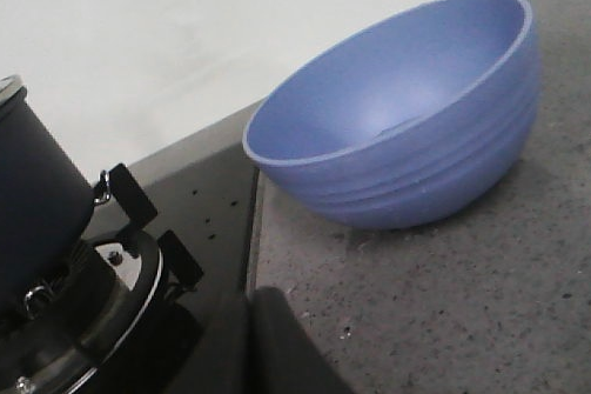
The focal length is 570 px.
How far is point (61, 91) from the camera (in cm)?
59.9
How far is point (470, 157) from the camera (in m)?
0.233
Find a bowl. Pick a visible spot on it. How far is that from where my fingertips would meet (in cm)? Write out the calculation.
Where the fingertips would meet: at (258, 332), depth ≈ 11.7 cm
Bowl: at (384, 87), depth ≈ 34.2 cm
Forward = object depth − fingertip depth = 34.2 − 11.7 = 22.5 cm
Right of the fingertips ≈ 7.6 cm
Down from the fingertips ≈ -8.4 cm
Distance = √(forward² + right² + down²) = √(22.5² + 7.6² + (-8.4)²) = 25.2 cm
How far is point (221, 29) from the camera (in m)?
0.573
